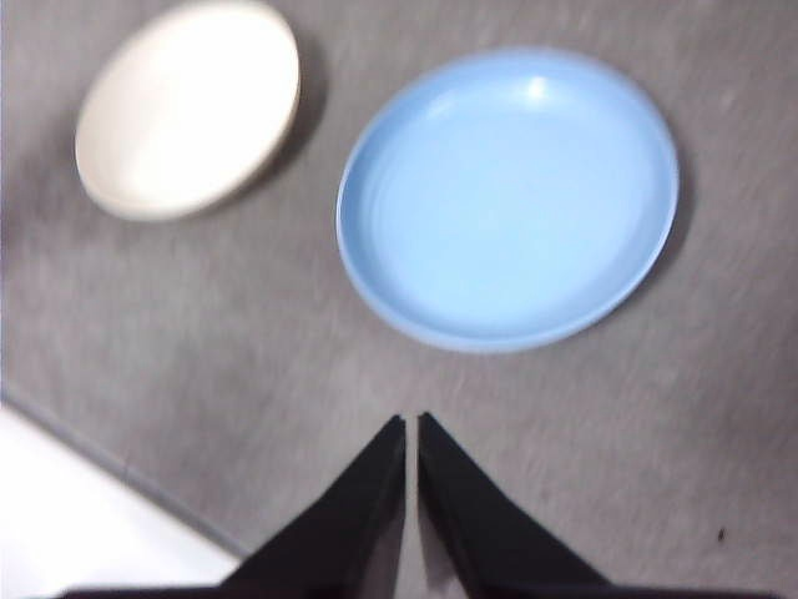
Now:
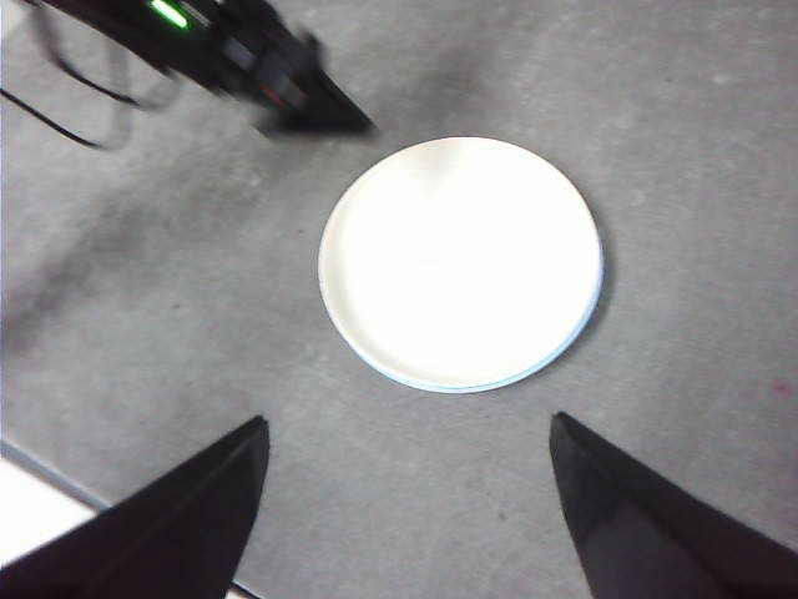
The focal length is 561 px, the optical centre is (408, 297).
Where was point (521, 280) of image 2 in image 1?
[569, 203]
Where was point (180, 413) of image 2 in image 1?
[178, 364]
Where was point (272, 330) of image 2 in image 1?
[275, 269]
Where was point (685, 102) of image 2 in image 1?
out of view
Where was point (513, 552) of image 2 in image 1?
hidden
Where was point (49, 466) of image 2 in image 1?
[48, 419]
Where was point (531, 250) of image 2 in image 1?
[583, 165]
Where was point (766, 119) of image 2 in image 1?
out of view
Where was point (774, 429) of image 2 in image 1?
out of view
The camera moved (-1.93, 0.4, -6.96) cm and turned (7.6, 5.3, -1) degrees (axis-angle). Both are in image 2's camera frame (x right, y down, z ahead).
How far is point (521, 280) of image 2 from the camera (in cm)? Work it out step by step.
Same point in image 1: (569, 203)
Lens distortion: small
Without the rotation = (569, 203) rotated by (-7.6, -5.3, 1) degrees = (513, 282)
Parallax in x = 513 - 521 = -8 px, too small to triangulate
Depth by eye ≈ 42.2 cm
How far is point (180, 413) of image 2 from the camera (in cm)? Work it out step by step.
Same point in image 1: (178, 364)
Lens distortion: small
Without the rotation = (178, 364) rotated by (-7.6, -5.3, 1) degrees = (106, 441)
Parallax in x = 106 - 180 = -74 px
Pixels from centre = 106 - 408 = -302 px
Depth = (focal length * move right - pixels from centre * move ahead) / parallax = (561 * (-1.93) - (-302) * (-6.96)) / (-74) = (-1082.73 - 2101.92) / (-74) = -3184.65 / (-74) = 43.0 cm
